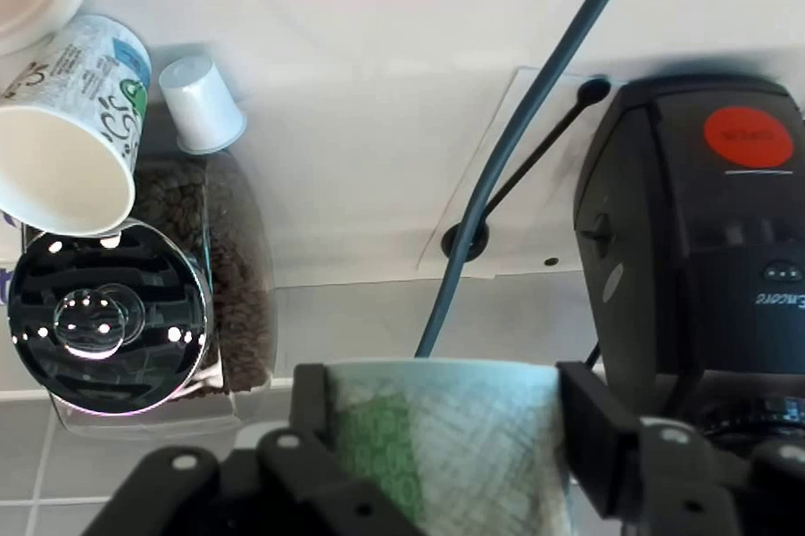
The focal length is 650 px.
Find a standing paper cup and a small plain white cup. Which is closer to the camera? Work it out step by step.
Standing paper cup: pixel (59, 133), depth ≈ 34.2 cm
Small plain white cup: pixel (202, 102), depth ≈ 41.2 cm
Depths: 34.2 < 41.2
Closer: standing paper cup
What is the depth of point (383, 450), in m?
0.14
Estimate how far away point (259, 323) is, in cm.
51.2
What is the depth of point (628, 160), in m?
0.43
